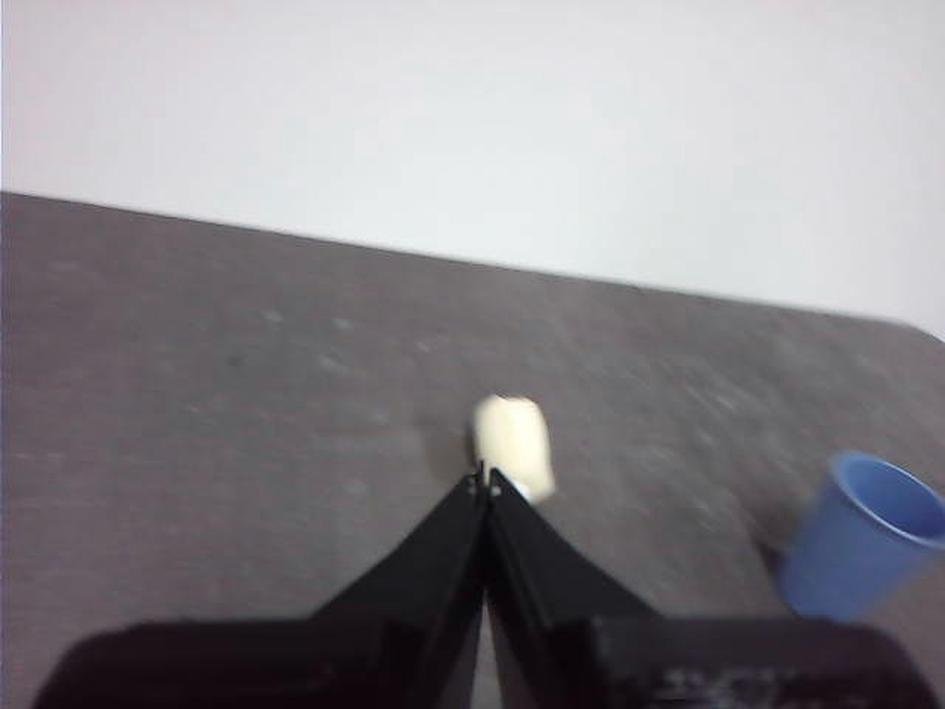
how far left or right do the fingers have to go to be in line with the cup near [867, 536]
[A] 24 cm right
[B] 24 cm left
[A] 24 cm right
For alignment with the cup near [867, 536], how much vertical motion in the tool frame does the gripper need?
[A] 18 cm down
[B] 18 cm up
[A] 18 cm down
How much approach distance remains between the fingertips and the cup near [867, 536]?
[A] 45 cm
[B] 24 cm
[B] 24 cm
